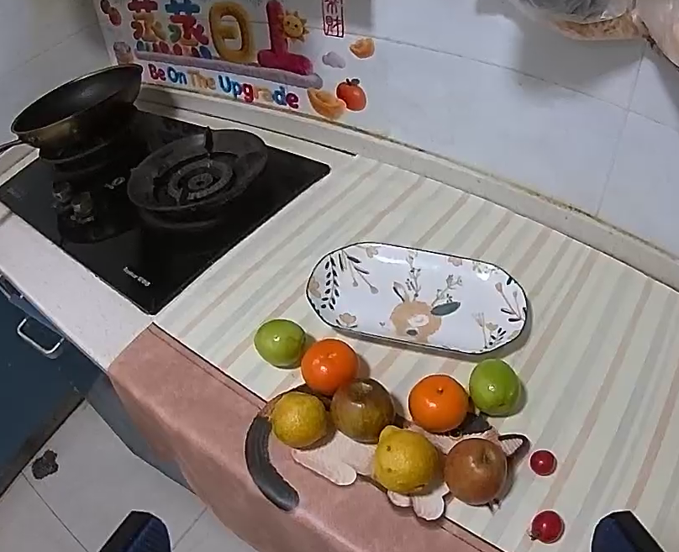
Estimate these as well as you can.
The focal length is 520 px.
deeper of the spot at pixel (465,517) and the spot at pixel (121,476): the spot at pixel (121,476)
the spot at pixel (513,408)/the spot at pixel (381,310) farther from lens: the spot at pixel (381,310)
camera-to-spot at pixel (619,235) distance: 26.9 inches
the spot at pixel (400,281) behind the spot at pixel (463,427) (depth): 6.0 inches
